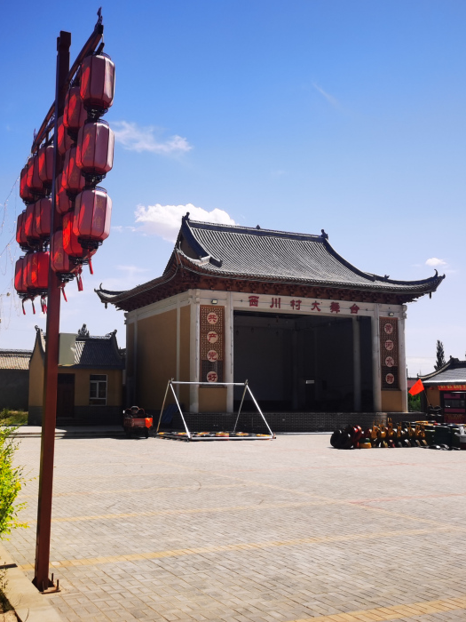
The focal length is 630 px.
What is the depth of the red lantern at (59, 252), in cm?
566.0
